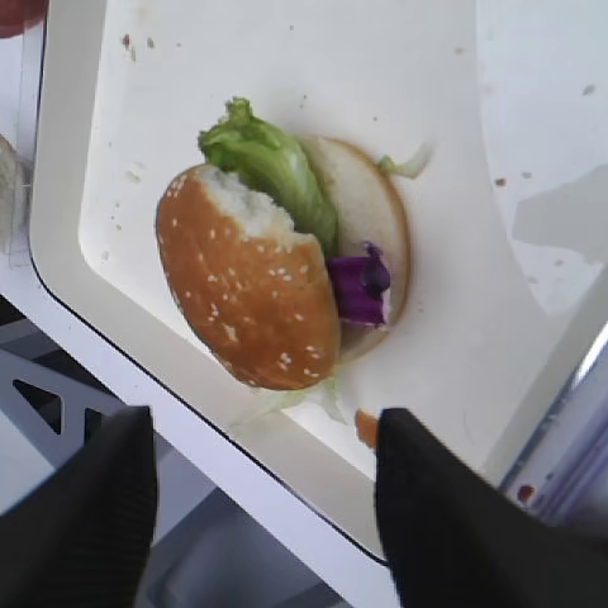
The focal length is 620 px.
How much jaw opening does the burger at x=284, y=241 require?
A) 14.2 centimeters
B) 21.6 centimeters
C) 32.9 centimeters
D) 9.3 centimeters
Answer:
D
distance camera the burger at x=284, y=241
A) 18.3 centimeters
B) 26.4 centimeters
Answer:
A
